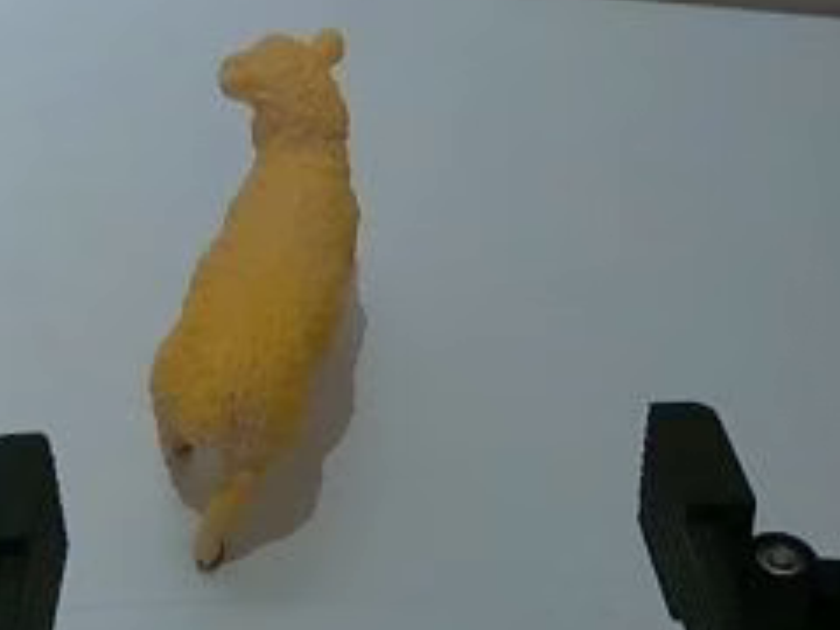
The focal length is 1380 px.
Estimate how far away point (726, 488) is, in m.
0.162
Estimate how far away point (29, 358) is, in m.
0.293
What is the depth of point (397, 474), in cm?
28.7
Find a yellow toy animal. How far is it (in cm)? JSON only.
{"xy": [260, 292], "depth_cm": 24.1}
